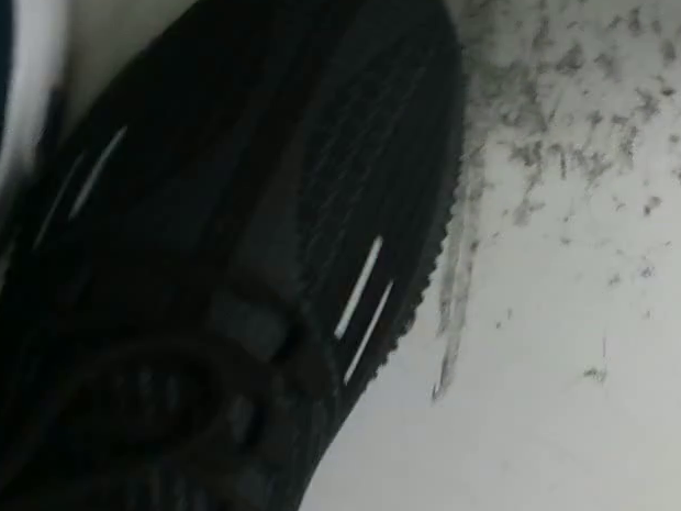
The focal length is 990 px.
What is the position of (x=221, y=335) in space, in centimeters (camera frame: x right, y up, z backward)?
(-2.6, -1.7, -21.7)

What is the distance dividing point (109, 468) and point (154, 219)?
59 mm

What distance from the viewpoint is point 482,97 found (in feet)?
0.981

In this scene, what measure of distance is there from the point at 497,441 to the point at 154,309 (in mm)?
124

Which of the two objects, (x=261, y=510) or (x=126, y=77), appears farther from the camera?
(x=126, y=77)

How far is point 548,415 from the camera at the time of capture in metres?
0.298

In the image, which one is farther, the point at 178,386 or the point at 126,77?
the point at 126,77

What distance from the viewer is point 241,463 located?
210mm

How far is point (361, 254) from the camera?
237 millimetres

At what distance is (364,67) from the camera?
0.246 m

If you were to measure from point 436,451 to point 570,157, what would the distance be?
98 mm

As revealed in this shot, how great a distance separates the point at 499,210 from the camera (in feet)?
0.979

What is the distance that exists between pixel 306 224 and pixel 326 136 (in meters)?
0.023

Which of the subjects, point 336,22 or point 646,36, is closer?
point 336,22

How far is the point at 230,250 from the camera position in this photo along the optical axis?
8.85 inches

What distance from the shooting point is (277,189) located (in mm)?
232

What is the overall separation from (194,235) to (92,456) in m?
0.053

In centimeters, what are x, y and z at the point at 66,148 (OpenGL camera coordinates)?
(-7.1, 2.8, -26.6)

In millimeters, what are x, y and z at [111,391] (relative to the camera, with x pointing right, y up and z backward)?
(-47, -28, -211)

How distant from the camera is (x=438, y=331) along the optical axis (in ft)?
0.971

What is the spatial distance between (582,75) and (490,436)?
11.4 cm
